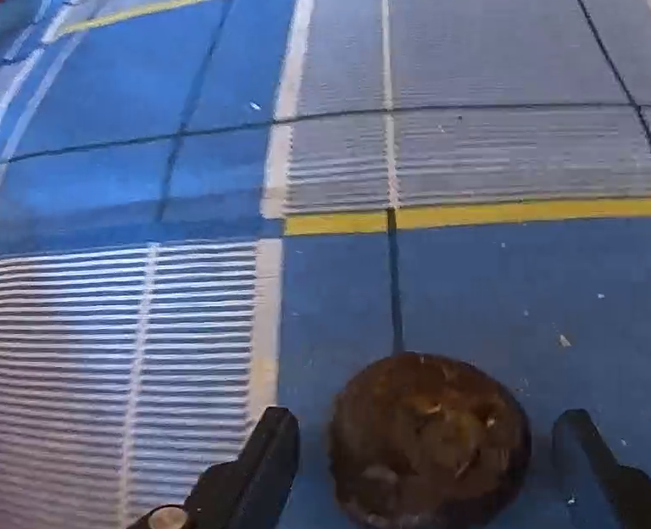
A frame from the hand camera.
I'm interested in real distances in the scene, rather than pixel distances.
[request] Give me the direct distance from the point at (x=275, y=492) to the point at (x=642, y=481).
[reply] 7 centimeters
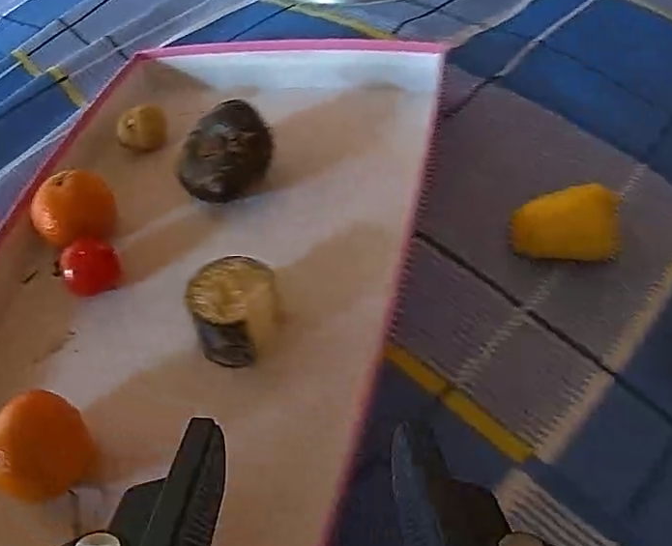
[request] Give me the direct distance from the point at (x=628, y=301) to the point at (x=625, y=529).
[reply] 9 centimeters
